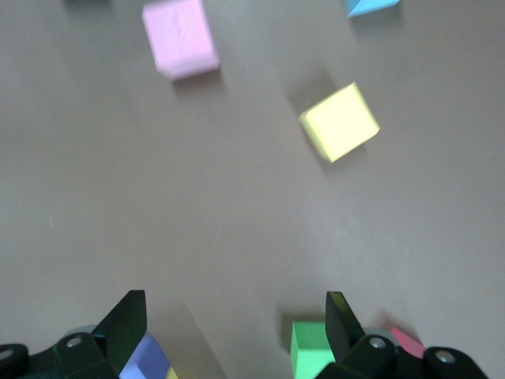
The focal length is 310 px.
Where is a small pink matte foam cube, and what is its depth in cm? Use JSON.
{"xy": [179, 37], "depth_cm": 32.3}
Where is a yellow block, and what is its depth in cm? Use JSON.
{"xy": [341, 122], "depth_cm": 33.6}
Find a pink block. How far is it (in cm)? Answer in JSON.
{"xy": [414, 347], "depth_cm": 44.2}
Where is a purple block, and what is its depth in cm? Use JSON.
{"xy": [147, 362], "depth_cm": 42.7}
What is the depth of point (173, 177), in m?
0.414
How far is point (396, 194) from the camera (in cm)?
41.5
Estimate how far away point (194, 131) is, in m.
0.402
